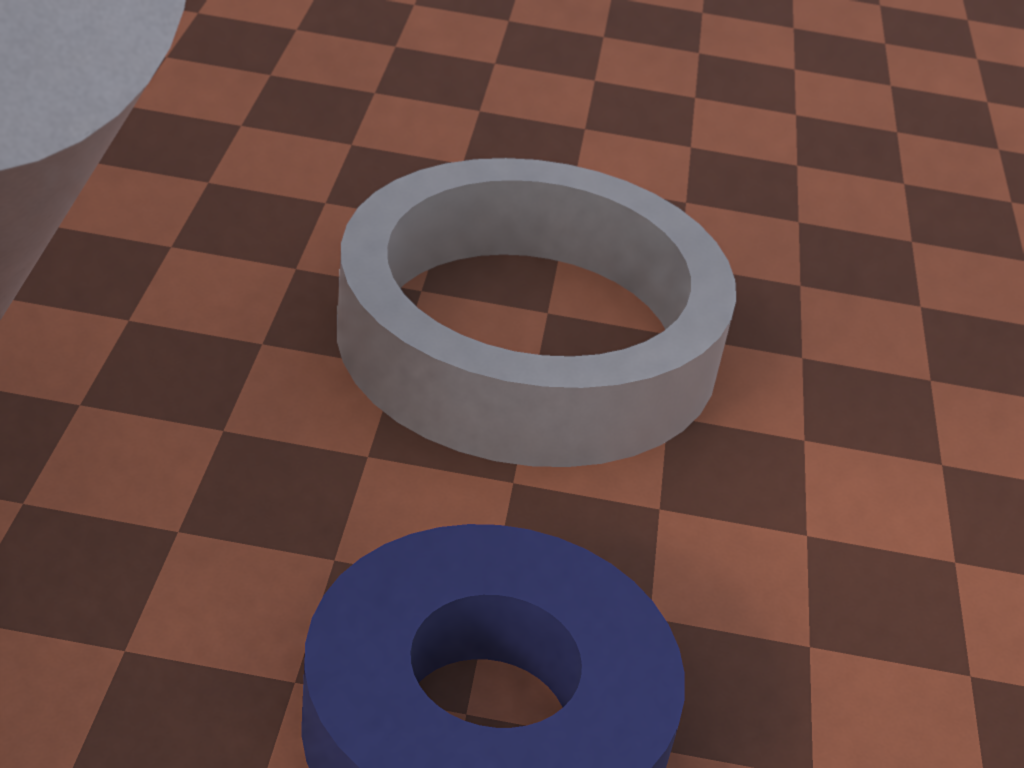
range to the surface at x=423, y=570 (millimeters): 296
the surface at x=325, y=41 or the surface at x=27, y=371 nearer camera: surface at x=27, y=371
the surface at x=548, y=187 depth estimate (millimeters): 405
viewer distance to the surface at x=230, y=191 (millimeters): 427
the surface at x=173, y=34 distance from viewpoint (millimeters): 188
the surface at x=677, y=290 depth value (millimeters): 390
